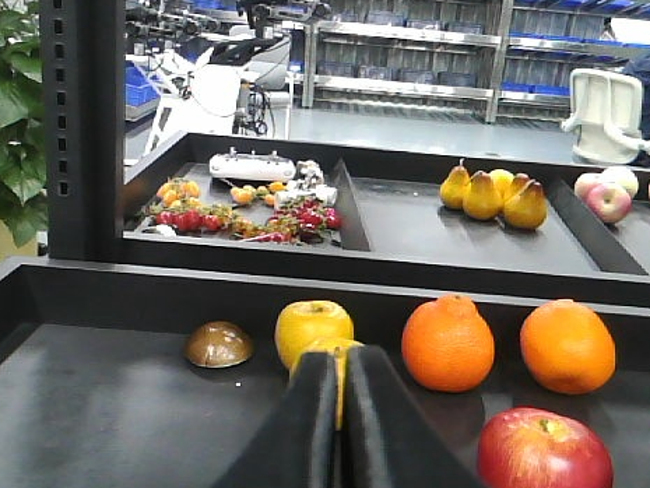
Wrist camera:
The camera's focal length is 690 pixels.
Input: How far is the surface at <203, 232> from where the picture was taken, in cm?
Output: 117.1 cm
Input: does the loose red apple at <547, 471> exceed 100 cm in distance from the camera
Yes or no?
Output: No
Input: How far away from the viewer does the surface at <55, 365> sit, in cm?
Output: 73.5 cm
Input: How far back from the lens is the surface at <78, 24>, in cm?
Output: 76.8 cm
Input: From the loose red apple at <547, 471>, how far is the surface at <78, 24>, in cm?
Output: 64.9 cm
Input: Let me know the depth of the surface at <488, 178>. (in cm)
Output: 141.9 cm
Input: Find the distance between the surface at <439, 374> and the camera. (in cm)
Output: 73.7 cm
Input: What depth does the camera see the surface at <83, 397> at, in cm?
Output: 69.0 cm
